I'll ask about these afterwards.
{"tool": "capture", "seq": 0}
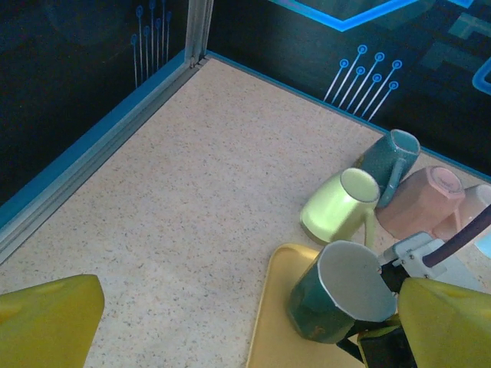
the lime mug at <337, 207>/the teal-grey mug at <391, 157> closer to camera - the lime mug
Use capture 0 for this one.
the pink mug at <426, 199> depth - 416 millimeters
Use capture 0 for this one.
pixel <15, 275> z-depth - 322 millimeters
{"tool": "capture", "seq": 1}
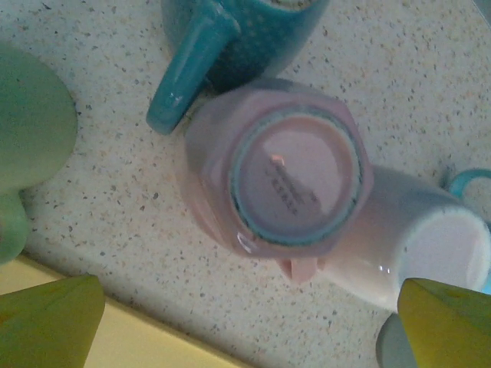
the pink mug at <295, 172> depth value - 97 millimeters
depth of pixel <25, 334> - 64 millimeters
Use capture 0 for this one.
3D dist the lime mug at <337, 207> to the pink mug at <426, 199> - 139 millimeters
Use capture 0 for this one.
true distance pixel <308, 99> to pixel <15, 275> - 612 millimeters
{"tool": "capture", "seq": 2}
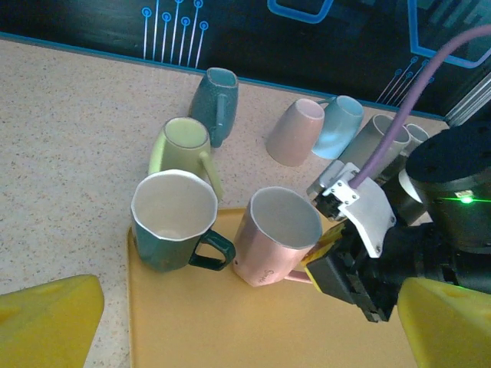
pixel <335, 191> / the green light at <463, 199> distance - 87 millimeters
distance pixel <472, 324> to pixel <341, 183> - 174 millimeters
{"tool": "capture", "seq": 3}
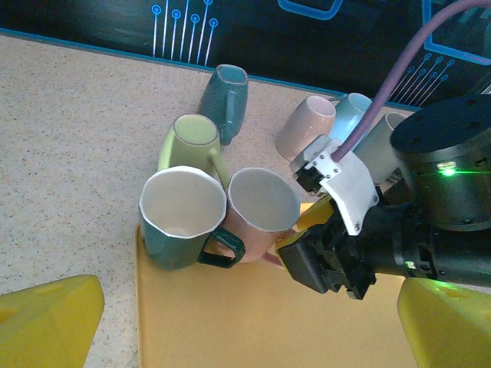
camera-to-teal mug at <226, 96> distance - 460 millimeters
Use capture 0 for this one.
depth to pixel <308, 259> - 416 millimeters
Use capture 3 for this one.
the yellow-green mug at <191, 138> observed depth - 360 millimeters
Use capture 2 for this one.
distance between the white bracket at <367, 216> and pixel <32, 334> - 232 millimeters
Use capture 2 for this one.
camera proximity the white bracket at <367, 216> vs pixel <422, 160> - pixel <422, 160>
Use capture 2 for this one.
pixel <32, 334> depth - 66 millimeters
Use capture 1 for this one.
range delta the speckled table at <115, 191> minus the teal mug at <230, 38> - 79 millimeters
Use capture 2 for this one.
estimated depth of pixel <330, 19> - 629 millimeters
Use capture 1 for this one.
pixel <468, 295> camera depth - 76 millimeters
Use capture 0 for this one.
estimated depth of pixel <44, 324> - 69 millimeters
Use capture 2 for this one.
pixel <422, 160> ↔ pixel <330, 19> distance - 555 millimeters
